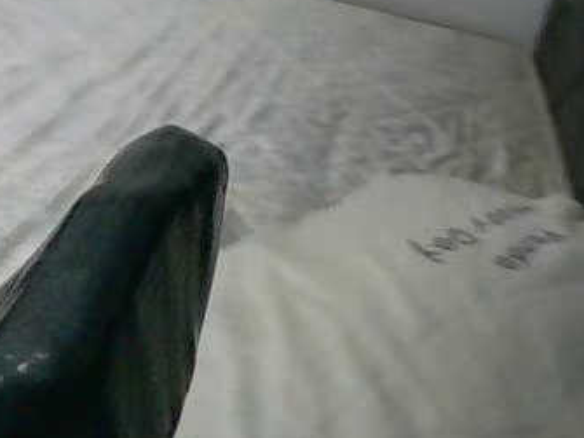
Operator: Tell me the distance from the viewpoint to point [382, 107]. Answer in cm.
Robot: 105.5cm
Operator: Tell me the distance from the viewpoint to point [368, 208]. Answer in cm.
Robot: 60.6cm
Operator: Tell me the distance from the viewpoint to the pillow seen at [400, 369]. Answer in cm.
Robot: 41.0cm
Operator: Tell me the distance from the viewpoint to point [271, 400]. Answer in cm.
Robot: 38.6cm
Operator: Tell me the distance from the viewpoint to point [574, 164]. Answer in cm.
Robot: 94.5cm
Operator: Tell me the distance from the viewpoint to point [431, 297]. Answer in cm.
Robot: 46.1cm
